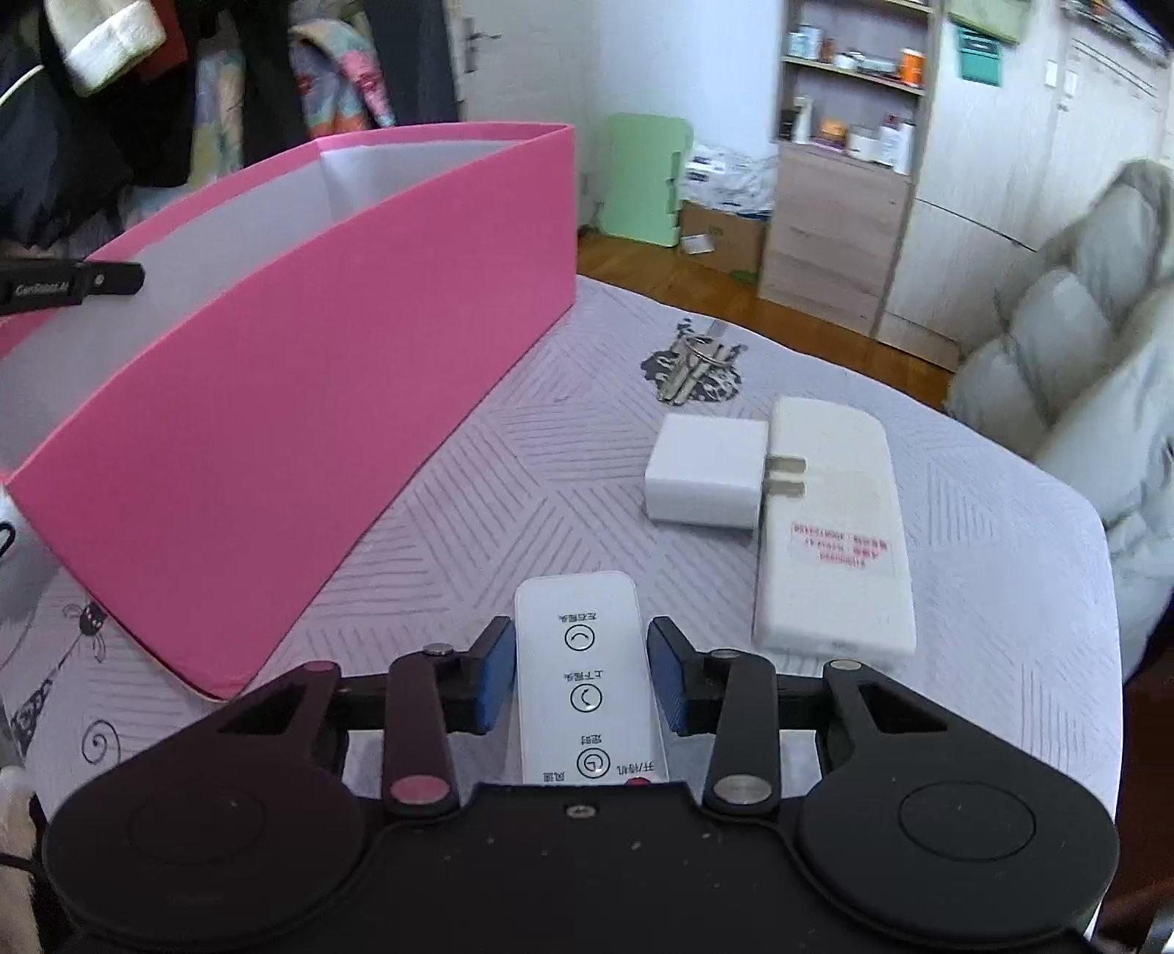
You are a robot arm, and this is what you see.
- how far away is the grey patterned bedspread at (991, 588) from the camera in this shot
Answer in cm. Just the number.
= 17.5
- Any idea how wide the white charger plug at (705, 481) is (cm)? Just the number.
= 4.1
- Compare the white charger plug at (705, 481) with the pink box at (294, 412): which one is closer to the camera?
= pink box
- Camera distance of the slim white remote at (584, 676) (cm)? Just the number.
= 12.8
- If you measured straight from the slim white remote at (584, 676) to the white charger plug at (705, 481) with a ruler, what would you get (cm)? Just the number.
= 8.5
